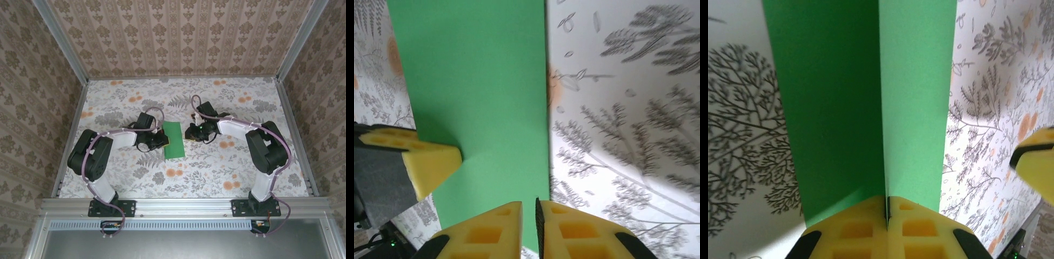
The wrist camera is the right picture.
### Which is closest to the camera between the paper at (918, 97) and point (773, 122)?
point (773, 122)

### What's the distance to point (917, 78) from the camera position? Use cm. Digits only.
11.2

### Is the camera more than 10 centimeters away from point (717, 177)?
nope

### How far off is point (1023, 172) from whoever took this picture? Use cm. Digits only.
12.2

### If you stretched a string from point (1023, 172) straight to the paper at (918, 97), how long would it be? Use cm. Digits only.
7.6

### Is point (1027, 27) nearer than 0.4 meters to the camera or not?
yep

